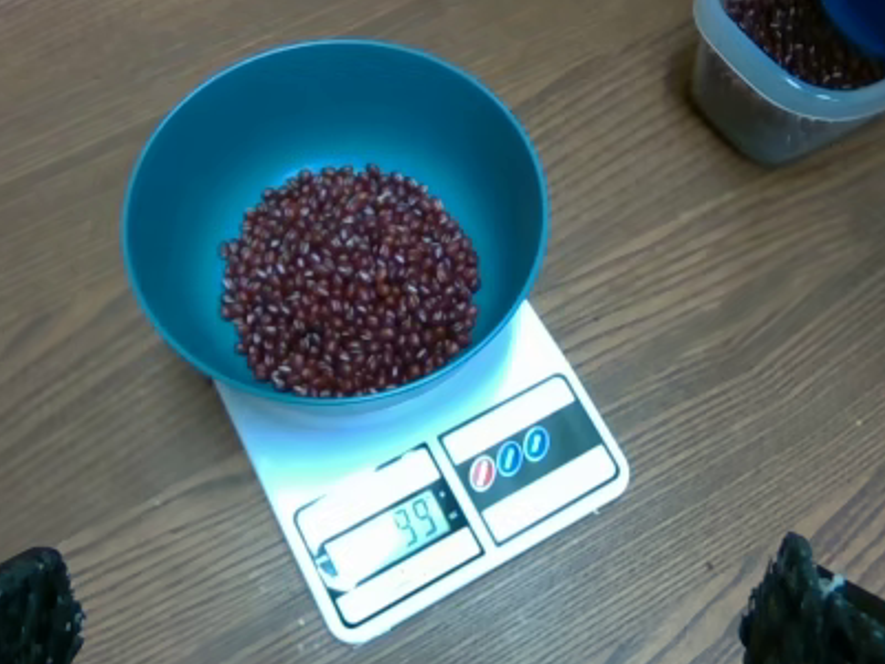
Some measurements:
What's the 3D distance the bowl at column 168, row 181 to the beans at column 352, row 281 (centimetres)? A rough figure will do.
9
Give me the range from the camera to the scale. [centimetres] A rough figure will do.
33
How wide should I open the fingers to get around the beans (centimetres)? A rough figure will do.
12
